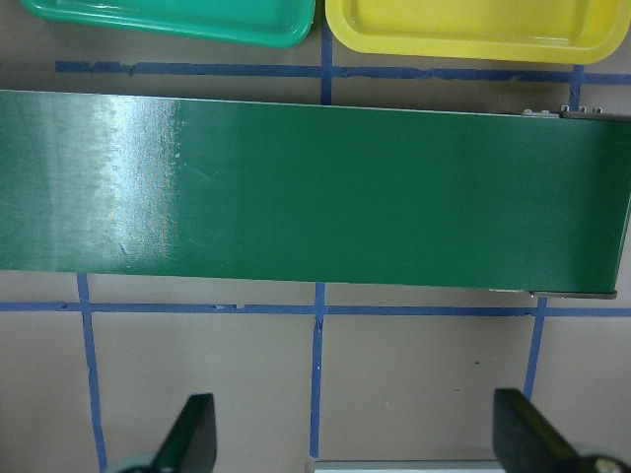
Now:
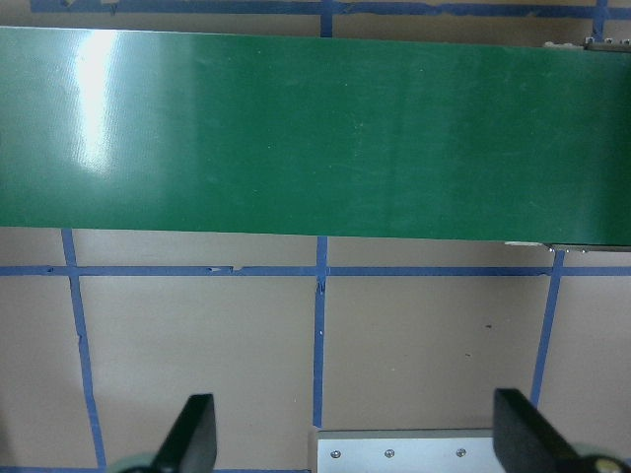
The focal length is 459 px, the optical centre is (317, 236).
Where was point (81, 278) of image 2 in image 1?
[93, 314]
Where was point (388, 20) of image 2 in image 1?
[384, 83]
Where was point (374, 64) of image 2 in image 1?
[370, 130]
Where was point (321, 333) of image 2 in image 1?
[319, 368]
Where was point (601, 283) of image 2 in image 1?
[582, 323]
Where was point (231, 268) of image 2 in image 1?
[234, 306]
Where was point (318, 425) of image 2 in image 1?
[315, 455]
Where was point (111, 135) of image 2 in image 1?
[129, 190]
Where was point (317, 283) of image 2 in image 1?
[316, 321]
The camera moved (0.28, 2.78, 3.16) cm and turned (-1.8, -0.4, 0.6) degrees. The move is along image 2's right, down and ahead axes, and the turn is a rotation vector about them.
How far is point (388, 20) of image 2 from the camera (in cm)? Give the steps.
Same point in image 1: (384, 83)
Lens distortion: small
Corrected for the turn = (384, 83) rotated by (1.8, 0.4, -0.6) degrees = (386, 66)
Shift in y = 66 - 20 = 46 px
Pixels from centre = 66 - 236 = -170 px
Depth = (focal length * move down - pixels from centre * move ahead) / shift = (459 * 2.78 - (-170) * 3.16) / 46 = (1276.02 - (-537.2)) / 46 = 1813.22 / 46 = 39.4 cm
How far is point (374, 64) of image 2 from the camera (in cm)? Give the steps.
Same point in image 1: (370, 130)
Lens distortion: small
Corrected for the turn = (370, 130) rotated by (1.8, 0.4, -0.6) degrees = (372, 114)
Shift in y = 114 - 64 = 50 px
Pixels from centre = 114 - 236 = -122 px
Depth = (focal length * move down - pixels from centre * move ahead) / shift = (459 * 2.78 - (-122) * 3.16) / 50 = (1276.02 - (-385.52)) / 50 = 1661.54 / 50 = 33.2 cm
